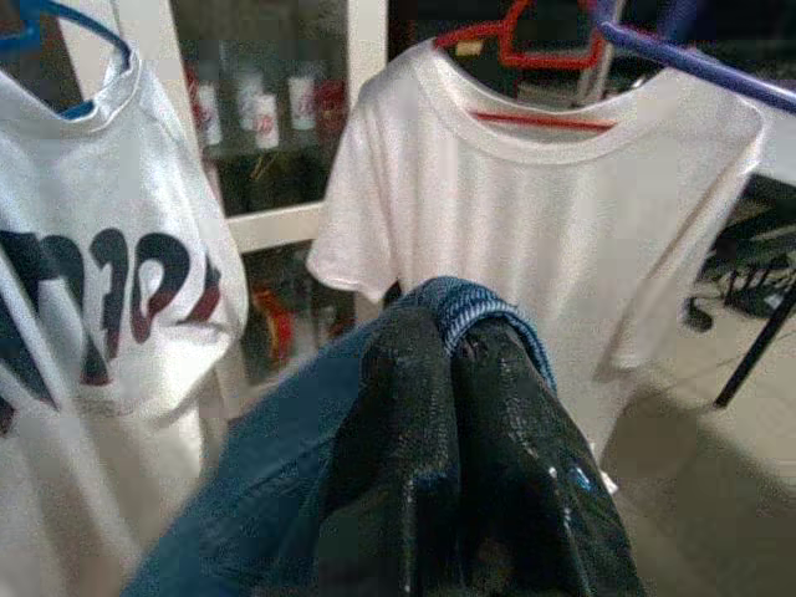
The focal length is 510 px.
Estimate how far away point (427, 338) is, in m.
0.08
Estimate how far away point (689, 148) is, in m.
0.38
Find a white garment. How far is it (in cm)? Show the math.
Pixel: (587, 226)
Edges: (352, 115), (688, 286)
Apparent size = √((688 − 352)² + (286 − 115)²) = 377 px
Physical size ≈ 34.1 cm
Distance from the camera = focal length × physical size / apparent size = 510 × 34.1 / 377 = 46.1 cm
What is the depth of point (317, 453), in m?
0.11
